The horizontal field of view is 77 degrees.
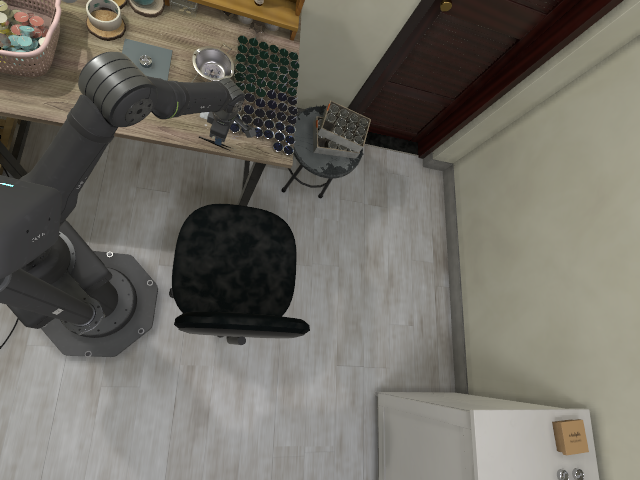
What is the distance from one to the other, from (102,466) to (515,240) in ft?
6.823

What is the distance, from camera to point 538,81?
176.3 centimetres

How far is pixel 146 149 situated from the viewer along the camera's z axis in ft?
6.605

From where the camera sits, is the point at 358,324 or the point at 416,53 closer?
the point at 416,53

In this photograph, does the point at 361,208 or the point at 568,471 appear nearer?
the point at 568,471

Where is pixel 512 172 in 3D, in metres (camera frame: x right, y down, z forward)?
(0.976, -0.342, 2.027)

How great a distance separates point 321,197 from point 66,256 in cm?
143.6

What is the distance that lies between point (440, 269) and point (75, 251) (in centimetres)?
192.9

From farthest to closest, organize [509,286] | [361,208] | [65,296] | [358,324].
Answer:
[361,208] > [358,324] > [509,286] > [65,296]

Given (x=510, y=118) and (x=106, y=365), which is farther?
(x=510, y=118)

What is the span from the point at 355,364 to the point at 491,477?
2.865 ft

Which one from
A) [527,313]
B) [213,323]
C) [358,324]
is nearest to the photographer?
[213,323]

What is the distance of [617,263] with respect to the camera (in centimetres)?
147.3

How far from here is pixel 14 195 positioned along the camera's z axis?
0.395m

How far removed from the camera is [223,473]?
5.756 ft

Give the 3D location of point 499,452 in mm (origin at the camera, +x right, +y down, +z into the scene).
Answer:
(595, 705, 1326)

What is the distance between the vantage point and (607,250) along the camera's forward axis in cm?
151.4

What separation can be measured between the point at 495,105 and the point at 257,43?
1216mm

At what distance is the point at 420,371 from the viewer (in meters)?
2.184

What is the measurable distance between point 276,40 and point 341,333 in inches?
55.20

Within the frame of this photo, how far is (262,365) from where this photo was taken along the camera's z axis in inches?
75.78

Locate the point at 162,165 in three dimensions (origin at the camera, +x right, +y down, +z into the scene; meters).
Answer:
(-0.795, -0.376, 2.018)

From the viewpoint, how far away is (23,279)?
547 mm
